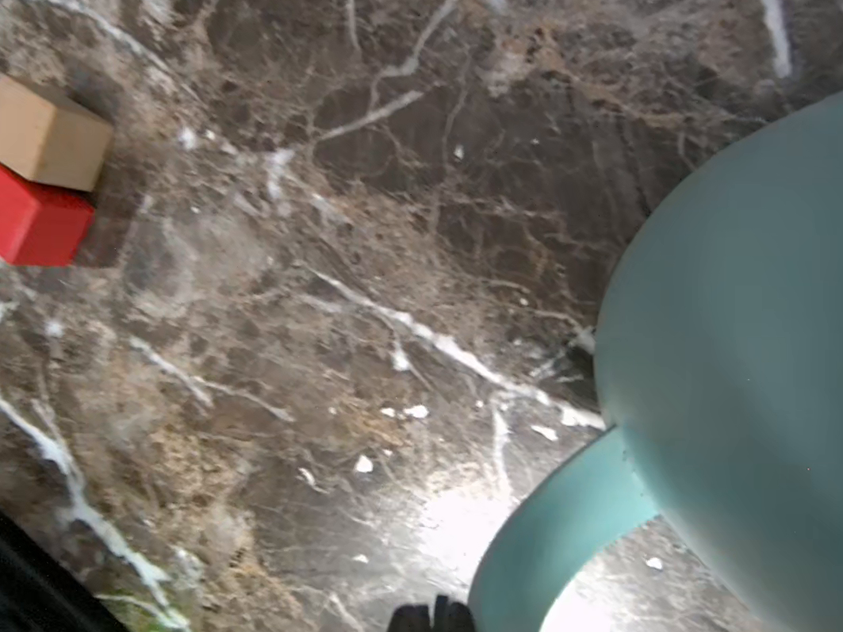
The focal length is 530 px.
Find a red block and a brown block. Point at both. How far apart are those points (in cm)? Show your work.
Red block: pixel (27, 217), depth ≈ 21.1 cm
Brown block: pixel (43, 135), depth ≈ 20.4 cm
Offset across the image ≈ 3.0 cm
Depth offset = 21.1 - 20.4 = 0.7 cm
Straight-line distance = √(offset across the image² + depth offset²) = √(3.0² + 0.7²) = 3.1 cm
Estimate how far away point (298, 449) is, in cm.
22.1
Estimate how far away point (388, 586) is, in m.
0.216
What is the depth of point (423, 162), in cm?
20.1
